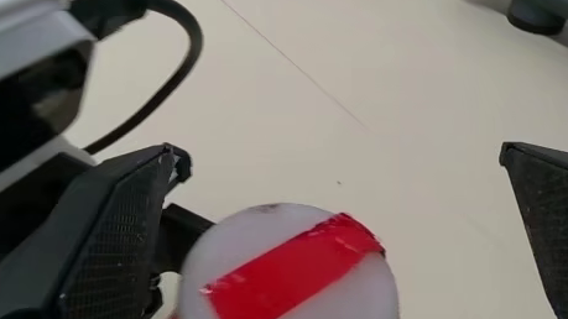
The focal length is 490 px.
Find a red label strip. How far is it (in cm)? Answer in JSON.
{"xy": [250, 297], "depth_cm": 9.1}
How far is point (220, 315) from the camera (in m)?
0.089
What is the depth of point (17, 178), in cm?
13.5
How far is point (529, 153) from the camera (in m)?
0.093
